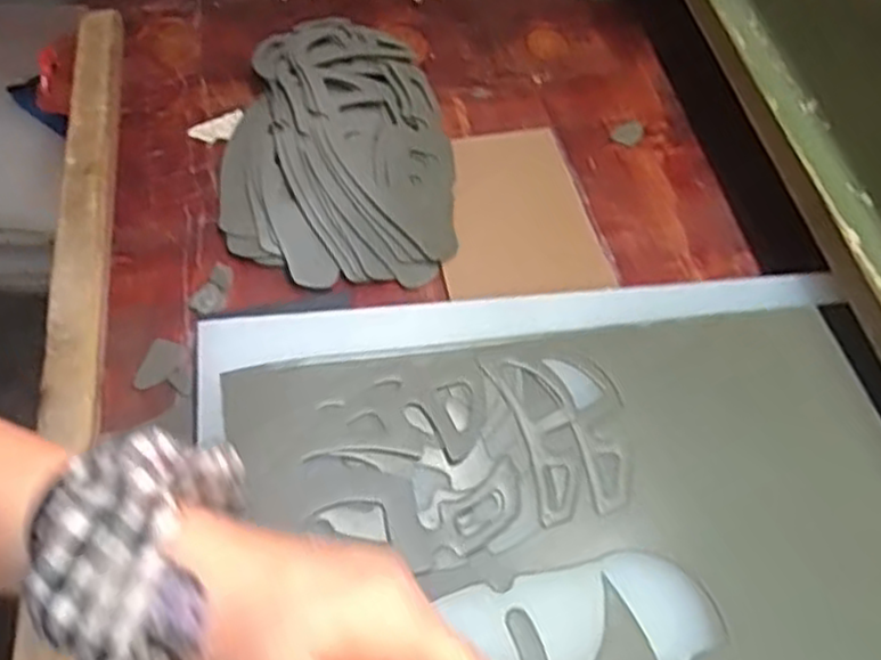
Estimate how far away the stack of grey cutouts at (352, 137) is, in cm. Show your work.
Edges: (330, 17), (330, 289)
Real size ≈ 20.6 cm
Apparent size = 289 - 17 = 272 px
Focal length ≈ 810 px
Depth = focal length · real size / apparent size = 810 · 20.6 / 272 = 61.3 cm
